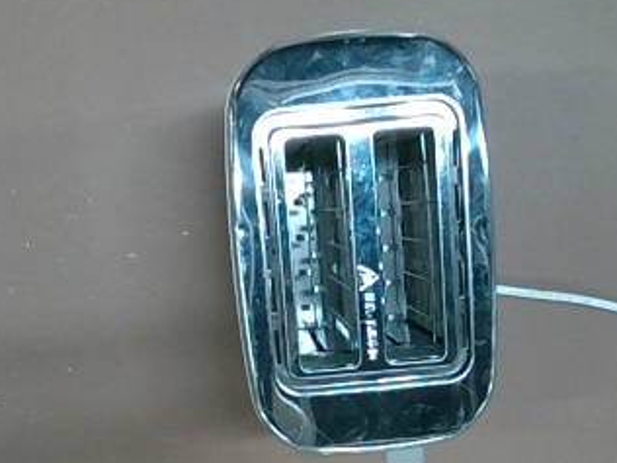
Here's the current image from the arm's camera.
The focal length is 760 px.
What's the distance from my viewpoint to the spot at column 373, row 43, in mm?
The depth is 447 mm.
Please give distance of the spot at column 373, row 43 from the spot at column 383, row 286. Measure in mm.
My estimate is 139 mm.
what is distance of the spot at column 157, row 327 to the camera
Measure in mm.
The camera is 614 mm from the spot at column 157, row 327.
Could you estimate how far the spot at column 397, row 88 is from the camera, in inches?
About 17.6 in.
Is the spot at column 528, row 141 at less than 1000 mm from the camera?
yep
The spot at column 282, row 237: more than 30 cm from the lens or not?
yep
